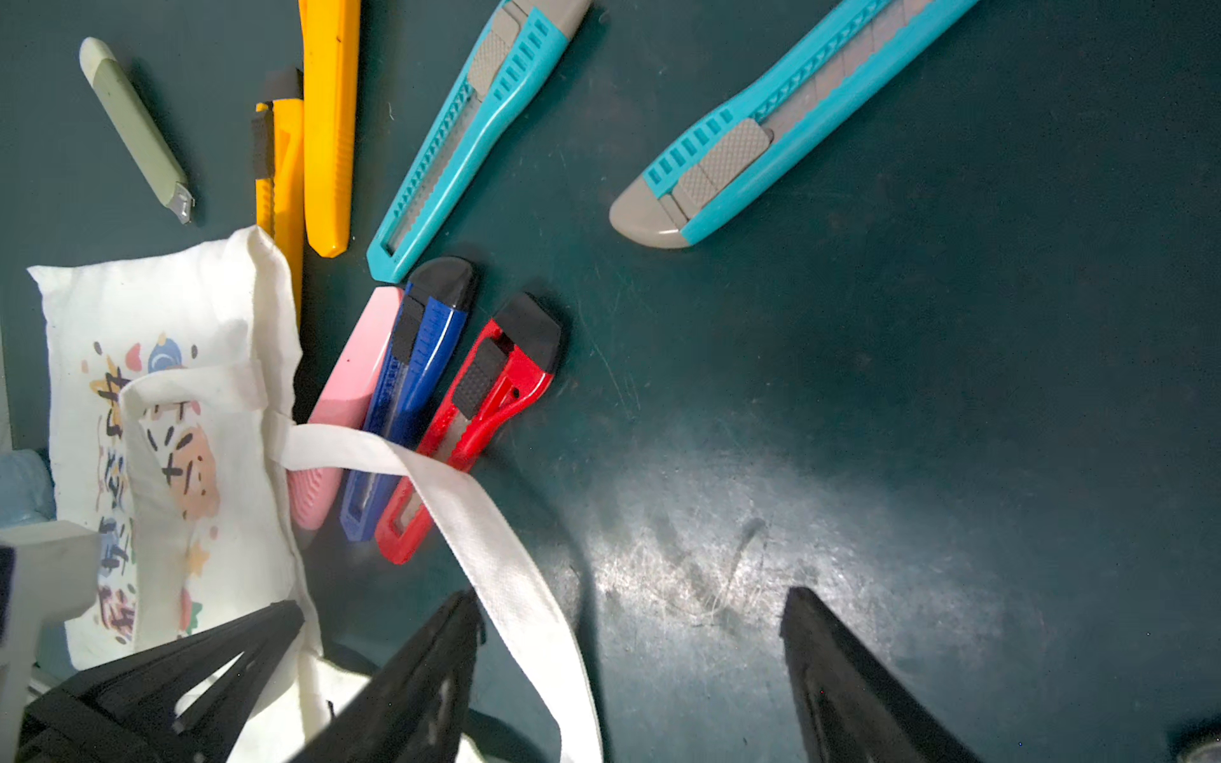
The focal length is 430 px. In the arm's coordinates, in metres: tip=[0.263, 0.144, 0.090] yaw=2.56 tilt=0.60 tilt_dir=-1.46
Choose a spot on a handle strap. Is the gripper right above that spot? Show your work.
Handle strap: at (476, 529)
Spot straight below the gripper: (701, 511)
Gap right in the picture ≈ -0.088 m
Gap up in the picture ≈ -0.010 m
Picture right, in the arm's axes = (cos(yaw), sin(yaw)) = (cos(2.56), sin(2.56)) = (-0.836, 0.549)
Picture up, in the arm's axes = (-sin(yaw), cos(yaw)) = (-0.549, -0.836)
Move = gap right × picture right + gap up × picture up = -0.088 × (-0.836, 0.549) + (-0.010) × (-0.549, -0.836) = (0.079, -0.040) m
Target = tip + move = (0.263, 0.144) + (0.079, -0.040) = (0.342, 0.104) m
Distance to move = √(0.079² + (-0.040)²) = 0.089 m
Lined up (within 0.02 m)? 0.089 ≥ 0.02, so no
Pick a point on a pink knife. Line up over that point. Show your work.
Pink knife: at (357, 371)
Spot straight below the gripper: (701, 511)
Gap right in the picture ≈ -0.184 m
Gap up in the picture ≈ 0.051 m
Picture right, in the arm's axes = (cos(yaw), sin(yaw)) = (cos(2.56), sin(2.56)) = (-0.836, 0.549)
Picture up, in the arm's axes = (-sin(yaw), cos(yaw)) = (-0.549, -0.836)
Move = gap right × picture right + gap up × picture up = -0.184 × (-0.836, 0.549) + 0.051 × (-0.549, -0.836) = (0.126, -0.144) m
Target = tip + move = (0.263, 0.144) + (0.126, -0.144) = (0.389, 0.000) m
Distance to move = √(0.126² + (-0.144)²) = 0.191 m
Lined up already (within 0.02 m)? 0.191 ≥ 0.02, so no
